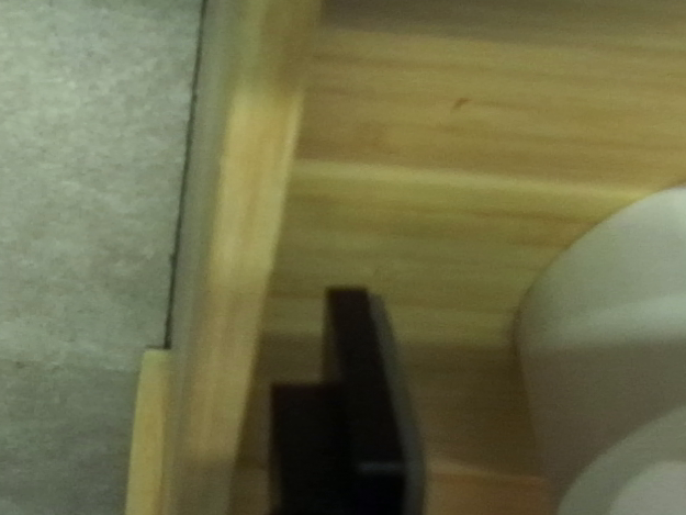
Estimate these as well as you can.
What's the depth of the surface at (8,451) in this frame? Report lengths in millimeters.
270 millimeters

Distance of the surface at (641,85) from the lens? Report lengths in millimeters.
180 millimeters

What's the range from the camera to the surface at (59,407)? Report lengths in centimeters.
25.7 centimeters

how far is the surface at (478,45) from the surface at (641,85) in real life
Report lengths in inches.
1.0 inches

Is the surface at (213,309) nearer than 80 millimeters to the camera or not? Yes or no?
no

